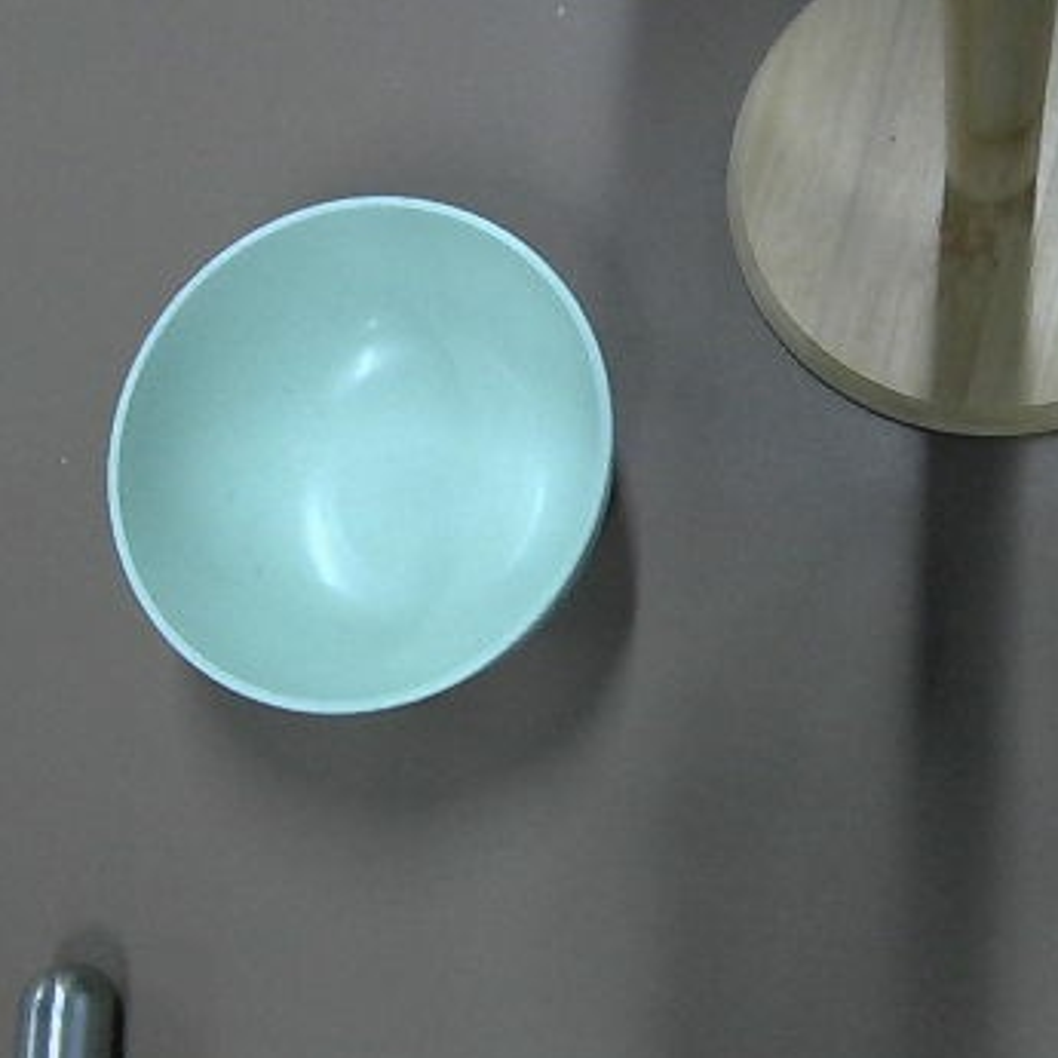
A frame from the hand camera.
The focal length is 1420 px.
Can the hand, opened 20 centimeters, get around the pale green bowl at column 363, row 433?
Yes.
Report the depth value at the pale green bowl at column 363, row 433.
41.2 centimeters.
